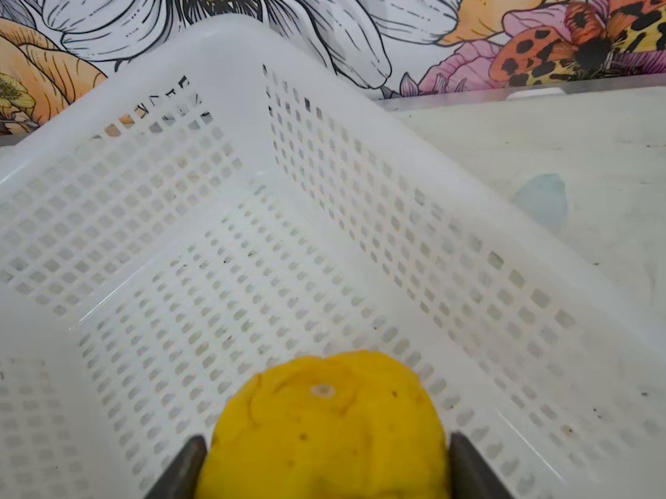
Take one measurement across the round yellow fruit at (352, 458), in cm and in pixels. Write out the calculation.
True size ~ 4.8 cm
Edge pixels: (207, 458), (447, 458)
Size in the image = 447 - 207 = 240 px
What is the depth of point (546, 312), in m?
0.15
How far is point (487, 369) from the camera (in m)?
0.21
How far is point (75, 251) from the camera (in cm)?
26.8
